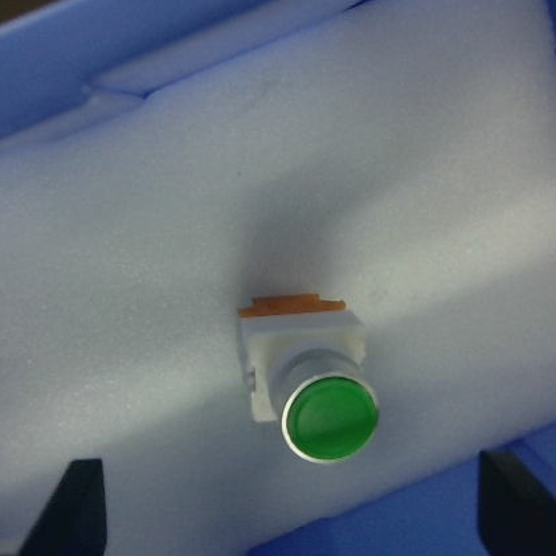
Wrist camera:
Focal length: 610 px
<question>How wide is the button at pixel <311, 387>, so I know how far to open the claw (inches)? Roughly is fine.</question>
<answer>1 inch.</answer>
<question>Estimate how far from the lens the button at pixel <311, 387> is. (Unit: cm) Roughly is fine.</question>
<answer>18 centimetres.</answer>
